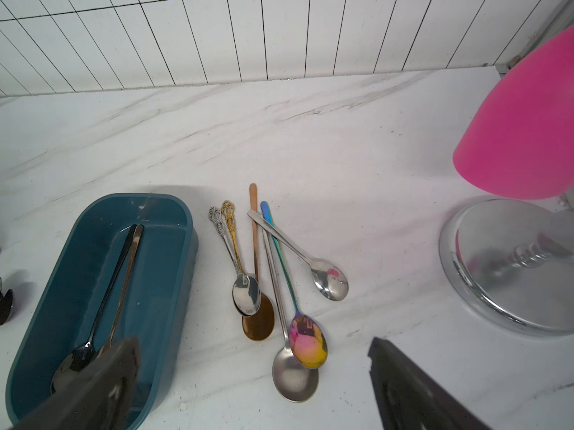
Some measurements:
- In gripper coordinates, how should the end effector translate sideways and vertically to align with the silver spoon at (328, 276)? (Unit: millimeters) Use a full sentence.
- It's 93 millimeters to the right and 114 millimeters down in the gripper's frame.
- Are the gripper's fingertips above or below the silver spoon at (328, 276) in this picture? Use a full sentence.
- In the picture, the gripper's fingertips are below the silver spoon at (328, 276).
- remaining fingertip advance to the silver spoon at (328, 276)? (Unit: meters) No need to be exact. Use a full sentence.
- The along-axis distance from the fingertips to the silver spoon at (328, 276) works out to 0.18 meters.
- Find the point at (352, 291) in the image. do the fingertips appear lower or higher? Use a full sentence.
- In the image, the fingertips appear lower than the point at (352, 291).
